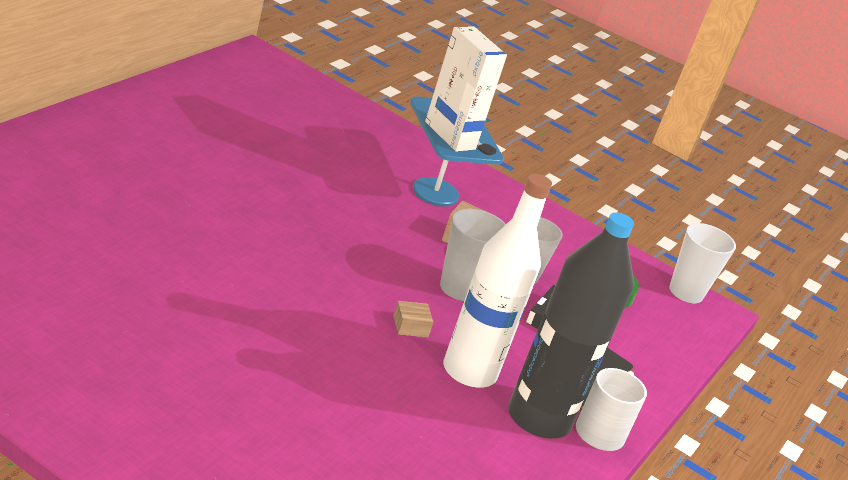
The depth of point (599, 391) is 164 centimeters.
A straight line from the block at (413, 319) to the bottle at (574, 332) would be 27 centimeters long.
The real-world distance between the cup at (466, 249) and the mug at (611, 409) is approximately 32 centimeters.
